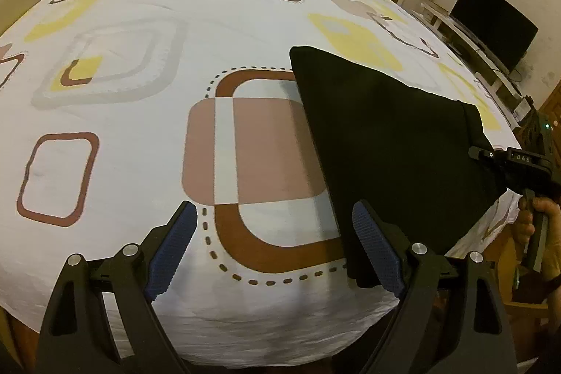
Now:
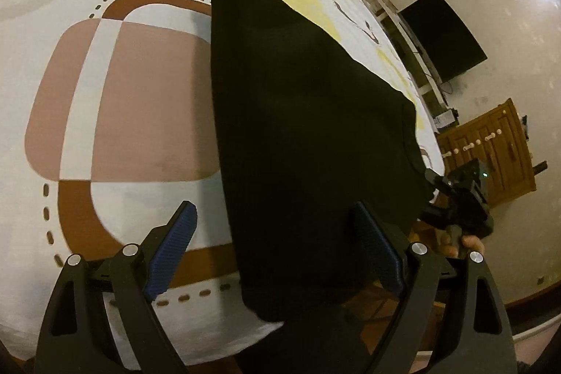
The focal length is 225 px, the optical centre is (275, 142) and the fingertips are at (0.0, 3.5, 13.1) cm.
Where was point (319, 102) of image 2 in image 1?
[389, 132]
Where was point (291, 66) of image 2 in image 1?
[363, 110]
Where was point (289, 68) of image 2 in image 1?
[362, 112]
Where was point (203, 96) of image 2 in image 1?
[305, 142]
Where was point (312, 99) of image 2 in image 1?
[383, 131]
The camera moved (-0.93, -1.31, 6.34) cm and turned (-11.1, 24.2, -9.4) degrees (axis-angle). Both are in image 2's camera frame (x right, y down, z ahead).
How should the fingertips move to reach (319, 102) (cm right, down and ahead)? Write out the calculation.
In image 1: (389, 132)
Lens distortion: too large to triangulate
Depth ≈ 16.9 cm
Right of the camera = (x - centre x) · depth / focal length = (319 - 275) · 16.9 / 225 = 3.3 cm
Down from the camera = (y - centre y) · depth / focal length = (102 - 142) · 16.9 / 225 = -3.0 cm
Offset = (right, down, depth) - fingertips = (3.3, -3.0, 16.9) - (0.0, 3.5, 13.1) = (3.3, -6.5, 3.8) cm
Would the fingertips close on that exact spot? no
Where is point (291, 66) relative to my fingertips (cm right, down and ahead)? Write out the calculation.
In image 1: (363, 110)
Lens distortion: too large to triangulate
Depth ≈ 16.1 cm
Right of the camera ≈ 1.2 cm
Down from the camera ≈ -5.7 cm
Offset = (right, down, depth) - fingertips = (1.2, -5.7, 16.1) - (0.0, 3.5, 13.1) = (1.2, -9.2, 3.0) cm
Would the fingertips close on that exact spot? no
